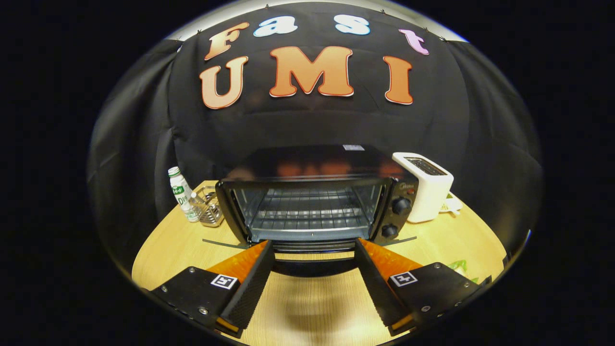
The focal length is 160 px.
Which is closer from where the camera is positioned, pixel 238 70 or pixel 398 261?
pixel 398 261

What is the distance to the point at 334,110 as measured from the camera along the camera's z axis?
57.2 centimetres

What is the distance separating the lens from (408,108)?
551 mm

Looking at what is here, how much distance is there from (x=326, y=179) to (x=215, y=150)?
75.5cm

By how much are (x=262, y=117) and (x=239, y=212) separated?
515 mm

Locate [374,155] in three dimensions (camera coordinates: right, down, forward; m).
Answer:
(0.126, -0.055, 0.299)

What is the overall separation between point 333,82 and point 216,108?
1.785 feet

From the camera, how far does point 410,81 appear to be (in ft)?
1.57

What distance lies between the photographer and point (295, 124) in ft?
1.99

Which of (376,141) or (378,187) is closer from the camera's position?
(378,187)

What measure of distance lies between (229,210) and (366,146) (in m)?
0.34

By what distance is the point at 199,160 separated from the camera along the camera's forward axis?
2.442 feet

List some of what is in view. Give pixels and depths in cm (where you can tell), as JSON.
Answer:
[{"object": "wire basket", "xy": [210, 206]}, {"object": "small plastic bottle", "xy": [181, 194], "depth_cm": 31.2}, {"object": "white slot toaster", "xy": [425, 185], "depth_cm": 29.3}, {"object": "wire rack", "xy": [307, 211]}, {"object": "black toaster oven", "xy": [314, 192]}]

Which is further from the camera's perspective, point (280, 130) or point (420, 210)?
point (280, 130)

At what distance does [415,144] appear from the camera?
63.6cm

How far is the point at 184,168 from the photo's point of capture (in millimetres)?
758

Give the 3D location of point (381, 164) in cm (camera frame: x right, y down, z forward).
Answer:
(12.2, -3.0, 25.6)

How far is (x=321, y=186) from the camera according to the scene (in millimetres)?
205
